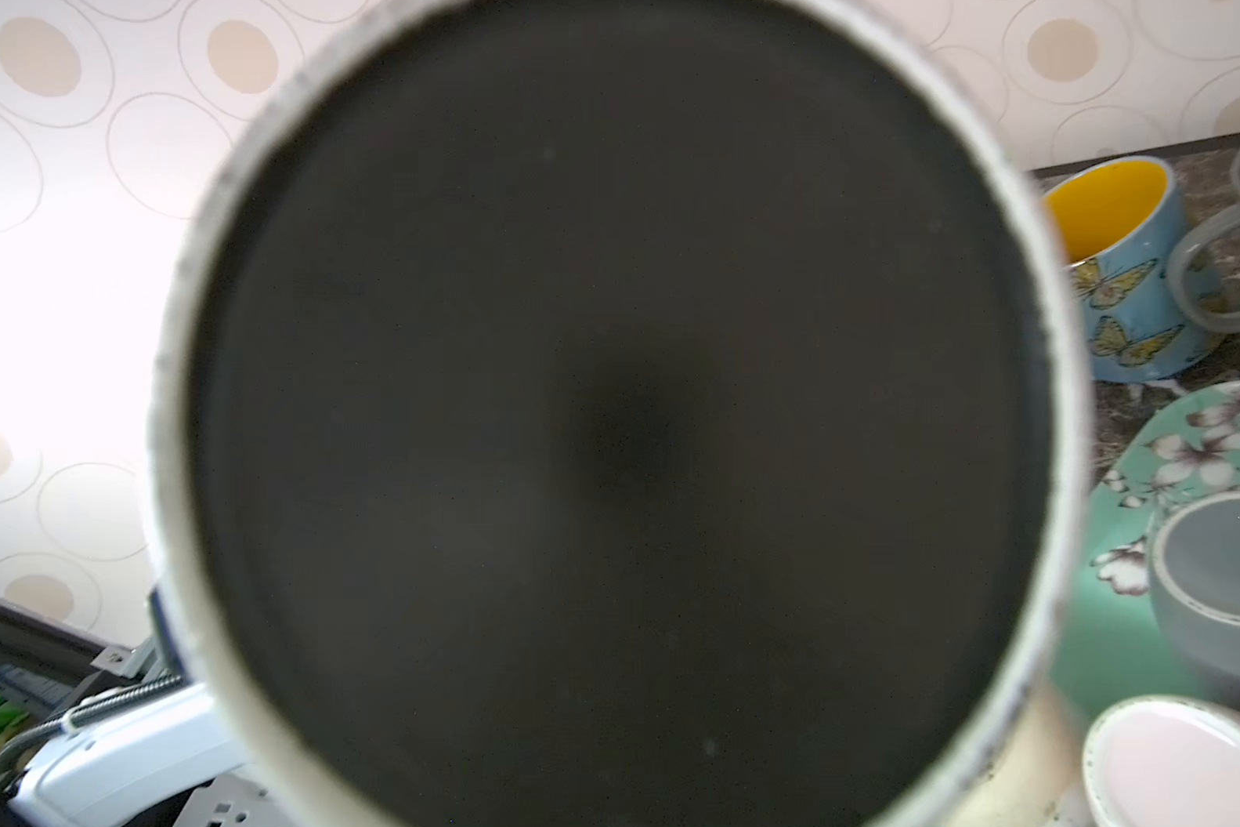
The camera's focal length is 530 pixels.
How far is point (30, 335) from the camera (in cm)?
49.7
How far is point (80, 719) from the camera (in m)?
0.277
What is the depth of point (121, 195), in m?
0.494
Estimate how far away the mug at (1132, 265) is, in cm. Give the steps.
Real span: about 13.5 cm
Opposite edges: (1104, 162), (1163, 377)
Span in the image = sqrt((1163 - 1104)^2 + (377 - 162)^2) = 223 px
Distance = focal length * real span / span in the image = 530 * 13.5 / 223 = 32.1 cm
